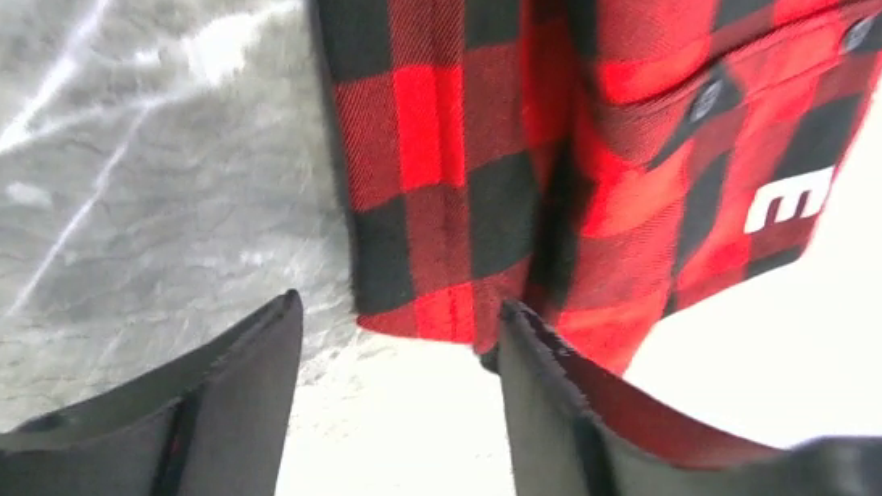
### With respect to the dark button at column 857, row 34, is the plaid shirt at column 607, row 55 on the right or the left as seen in the photo?
left

### With a forward move of 3 cm, do the fingertips end up beyond where they'd be level with the plaid shirt at column 607, row 55? (Y/N)
N

